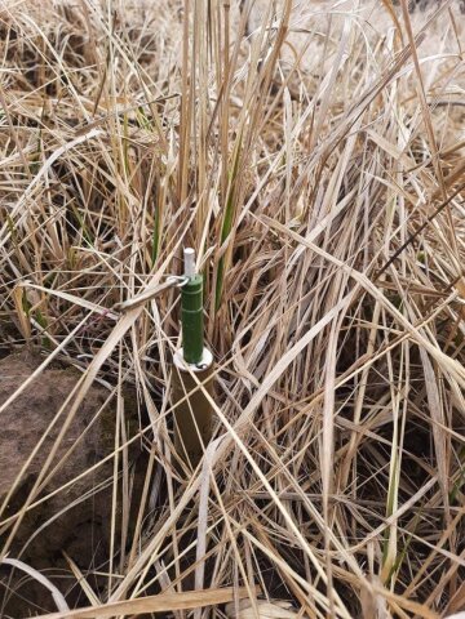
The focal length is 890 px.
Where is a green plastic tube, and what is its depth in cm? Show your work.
Location: (193, 319)
Endpoints: (191, 363), (193, 275)
Apparent size = √((193 − 191)² + (363 − 275)²) = 88 px
Real size ≈ 7.5 cm
Distance from the camera = focal length × real size / apparent size = 890 × 7.5 / 88 = 75.9 cm
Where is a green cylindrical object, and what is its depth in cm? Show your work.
Location: (193, 408)
Endpoints: (191, 466), (204, 350)
Apparent size = √((204 − 191)² + (466 − 350)²) = 117 px
Real size ≈ 10.7 cm
Distance from the camera = focal length × real size / apparent size = 890 × 10.7 / 117 = 81.4 cm
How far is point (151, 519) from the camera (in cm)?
82.7
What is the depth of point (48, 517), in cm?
79.8
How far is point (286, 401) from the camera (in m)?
0.844
